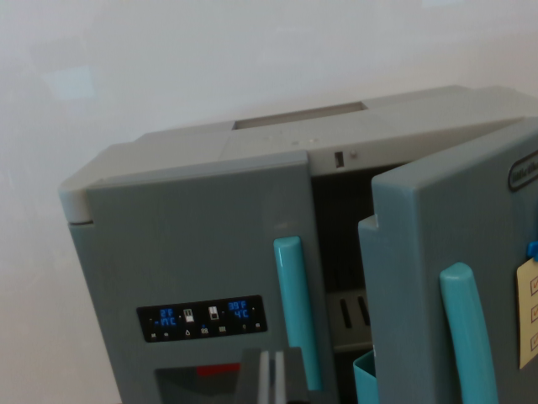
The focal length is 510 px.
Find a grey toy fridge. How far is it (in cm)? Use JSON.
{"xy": [252, 160], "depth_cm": 31.5}
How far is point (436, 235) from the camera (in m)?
0.244
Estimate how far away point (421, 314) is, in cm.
25.1
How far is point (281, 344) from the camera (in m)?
0.333
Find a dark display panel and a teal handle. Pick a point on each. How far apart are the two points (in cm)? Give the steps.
Dark display panel: at (203, 317), depth: about 32.7 cm
Teal handle: at (296, 311), depth: about 31.2 cm
Difference in the image plane: about 5.9 cm
Depth difference = 32.7 - 31.2 = 1.5 cm
Distance = sqrt(difference in the image plane^2 + depth difference^2) = sqrt(5.9^2 + 1.5^2) = 6.1 cm
